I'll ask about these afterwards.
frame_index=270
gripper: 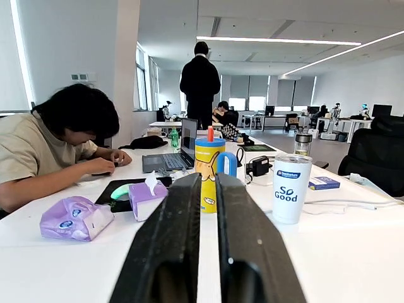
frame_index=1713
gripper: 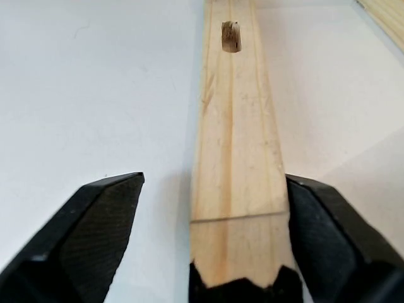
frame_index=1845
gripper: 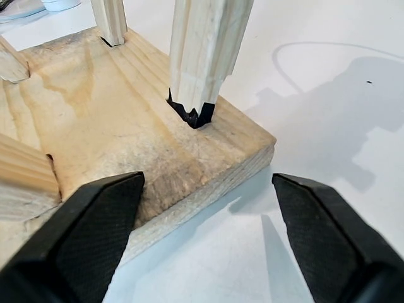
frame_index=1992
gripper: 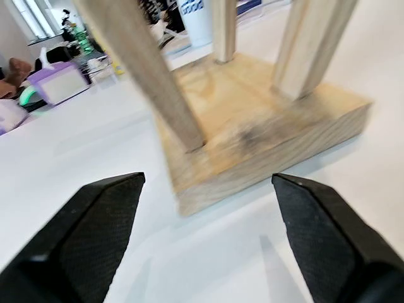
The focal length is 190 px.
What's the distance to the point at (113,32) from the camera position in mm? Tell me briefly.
77 mm.
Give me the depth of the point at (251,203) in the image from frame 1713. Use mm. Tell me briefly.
Somewhere near 71 mm.
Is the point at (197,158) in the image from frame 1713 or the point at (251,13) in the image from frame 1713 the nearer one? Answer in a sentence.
The closer one is the point at (197,158) in the image from frame 1713.
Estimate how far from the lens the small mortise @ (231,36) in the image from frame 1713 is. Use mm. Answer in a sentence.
I'd say 132 mm.
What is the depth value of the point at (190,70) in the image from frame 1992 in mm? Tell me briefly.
Looks like 256 mm.
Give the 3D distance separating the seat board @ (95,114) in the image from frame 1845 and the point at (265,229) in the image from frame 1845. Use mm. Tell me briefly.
approx 131 mm
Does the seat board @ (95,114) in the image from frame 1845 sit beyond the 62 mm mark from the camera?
yes
